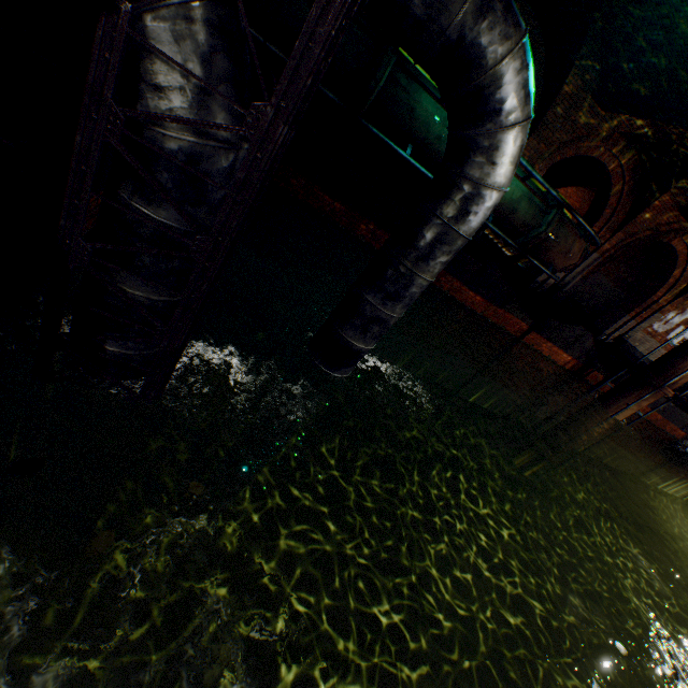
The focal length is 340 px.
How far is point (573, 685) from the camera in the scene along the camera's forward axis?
25.7 feet

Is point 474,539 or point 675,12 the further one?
point 474,539

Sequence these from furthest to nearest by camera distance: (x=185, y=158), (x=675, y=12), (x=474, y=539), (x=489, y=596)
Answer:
(x=474, y=539) → (x=489, y=596) → (x=675, y=12) → (x=185, y=158)

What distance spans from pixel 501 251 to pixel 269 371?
433 inches

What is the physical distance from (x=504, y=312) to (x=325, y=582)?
9.00 metres

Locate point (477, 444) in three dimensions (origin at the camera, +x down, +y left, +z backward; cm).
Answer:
(376, -501, -1288)

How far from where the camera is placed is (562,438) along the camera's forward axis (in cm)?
1259

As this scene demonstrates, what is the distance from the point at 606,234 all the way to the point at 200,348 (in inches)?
530

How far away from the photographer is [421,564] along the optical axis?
7.89 m

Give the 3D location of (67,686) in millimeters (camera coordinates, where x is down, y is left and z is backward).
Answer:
(3746, 3029, -3764)

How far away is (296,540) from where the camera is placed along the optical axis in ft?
22.2

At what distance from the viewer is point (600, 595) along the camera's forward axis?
11.5 m

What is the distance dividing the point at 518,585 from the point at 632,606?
6.06 m

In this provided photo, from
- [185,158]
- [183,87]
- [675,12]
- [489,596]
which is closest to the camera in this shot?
[183,87]

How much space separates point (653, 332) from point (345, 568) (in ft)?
55.0

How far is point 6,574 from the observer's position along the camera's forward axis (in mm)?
3822

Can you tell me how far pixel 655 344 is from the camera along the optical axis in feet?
51.7

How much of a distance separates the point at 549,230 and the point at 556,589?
10.5 metres

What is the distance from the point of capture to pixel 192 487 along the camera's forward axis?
7.31ft

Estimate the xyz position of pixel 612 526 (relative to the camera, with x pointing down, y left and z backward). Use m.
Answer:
(8.19, -12.05, -15.46)

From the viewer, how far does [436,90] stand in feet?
18.4

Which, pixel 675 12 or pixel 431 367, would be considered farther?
pixel 431 367
